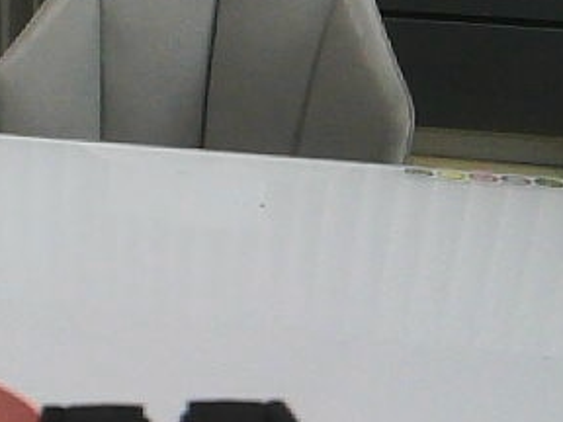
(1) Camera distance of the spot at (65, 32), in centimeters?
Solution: 106.7
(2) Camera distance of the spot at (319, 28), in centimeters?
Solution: 108.3
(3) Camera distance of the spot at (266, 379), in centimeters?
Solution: 51.5
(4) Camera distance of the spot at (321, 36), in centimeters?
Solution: 108.1
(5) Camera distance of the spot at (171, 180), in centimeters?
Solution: 78.7
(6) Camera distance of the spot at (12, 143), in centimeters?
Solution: 84.0
